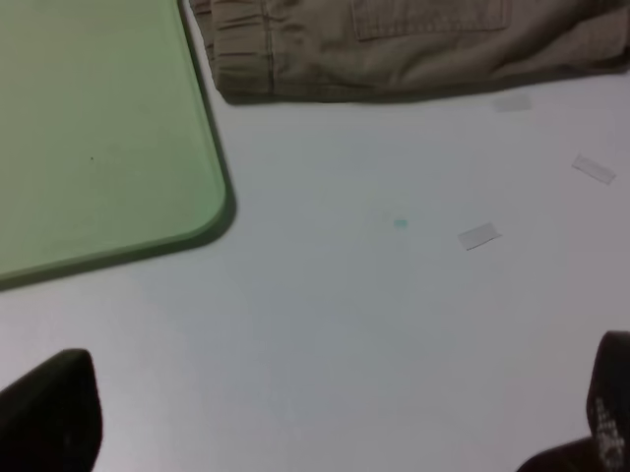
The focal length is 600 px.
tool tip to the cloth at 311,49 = 35.6 centimetres
